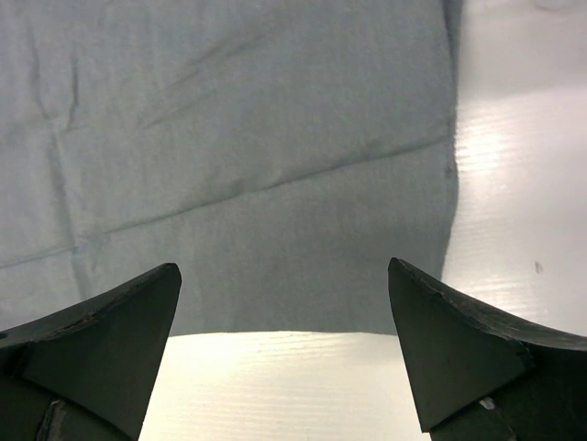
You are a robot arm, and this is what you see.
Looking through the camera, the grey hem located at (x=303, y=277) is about 25.8 centimeters away.
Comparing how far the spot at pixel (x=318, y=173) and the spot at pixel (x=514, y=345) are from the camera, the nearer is the spot at pixel (x=514, y=345).
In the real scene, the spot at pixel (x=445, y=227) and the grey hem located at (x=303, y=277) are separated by 10.1 centimeters, point to point.
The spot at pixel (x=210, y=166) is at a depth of 26.9 centimeters.
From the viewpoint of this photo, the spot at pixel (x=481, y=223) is 22.6 centimeters away.
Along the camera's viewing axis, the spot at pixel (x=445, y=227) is 23.0 centimeters out.
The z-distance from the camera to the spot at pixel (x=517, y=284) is 22.3 centimeters.
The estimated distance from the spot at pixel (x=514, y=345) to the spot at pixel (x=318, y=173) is 19.5 centimeters.
